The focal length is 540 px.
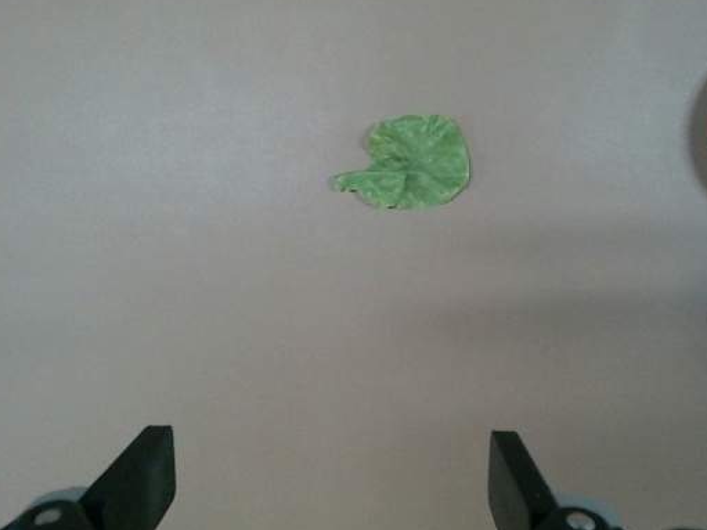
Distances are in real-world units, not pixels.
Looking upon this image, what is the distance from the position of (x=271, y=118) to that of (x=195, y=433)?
0.380 metres

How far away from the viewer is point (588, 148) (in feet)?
1.906

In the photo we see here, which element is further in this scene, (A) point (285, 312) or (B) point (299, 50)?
(A) point (285, 312)

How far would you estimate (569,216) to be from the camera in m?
0.592

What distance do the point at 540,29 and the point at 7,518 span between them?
85.0 cm

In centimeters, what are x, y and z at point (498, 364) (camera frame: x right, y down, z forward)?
(16.9, 11.5, 62.0)

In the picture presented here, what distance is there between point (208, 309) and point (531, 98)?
43.3 cm

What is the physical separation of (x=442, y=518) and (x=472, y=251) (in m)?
0.326

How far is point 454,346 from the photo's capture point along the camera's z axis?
2.029 ft

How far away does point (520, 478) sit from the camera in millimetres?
123

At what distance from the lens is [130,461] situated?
129 mm

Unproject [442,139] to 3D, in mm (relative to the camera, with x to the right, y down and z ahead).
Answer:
(97, -138, 582)

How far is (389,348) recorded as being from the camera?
622mm

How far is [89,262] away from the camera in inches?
24.46

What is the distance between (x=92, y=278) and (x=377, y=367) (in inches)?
13.57

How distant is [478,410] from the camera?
0.628 metres

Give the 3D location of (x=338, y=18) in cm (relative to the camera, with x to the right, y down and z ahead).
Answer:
(-1.6, -26.6, 57.2)

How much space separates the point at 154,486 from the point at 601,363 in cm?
58.7

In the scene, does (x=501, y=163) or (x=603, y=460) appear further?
(x=603, y=460)

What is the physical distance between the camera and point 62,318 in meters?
0.632
